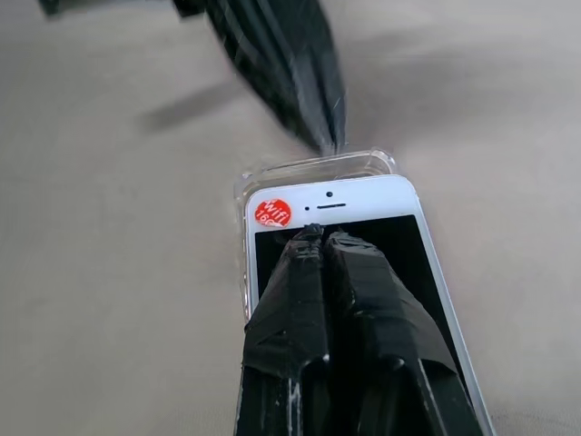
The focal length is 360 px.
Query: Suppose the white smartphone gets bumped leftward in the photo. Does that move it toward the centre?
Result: yes
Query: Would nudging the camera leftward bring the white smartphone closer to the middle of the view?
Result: no
